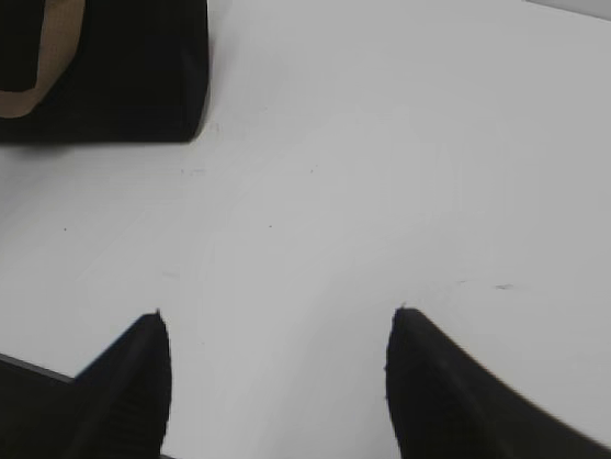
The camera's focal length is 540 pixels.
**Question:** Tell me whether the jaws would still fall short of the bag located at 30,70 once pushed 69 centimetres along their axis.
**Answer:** No

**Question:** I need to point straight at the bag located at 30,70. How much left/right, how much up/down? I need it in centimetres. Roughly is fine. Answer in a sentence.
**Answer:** Shift it 18 centimetres left and 2 centimetres up.

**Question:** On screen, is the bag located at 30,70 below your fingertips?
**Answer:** No.

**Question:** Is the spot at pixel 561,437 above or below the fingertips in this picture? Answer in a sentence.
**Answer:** In the picture, the spot at pixel 561,437 is below the fingertips.

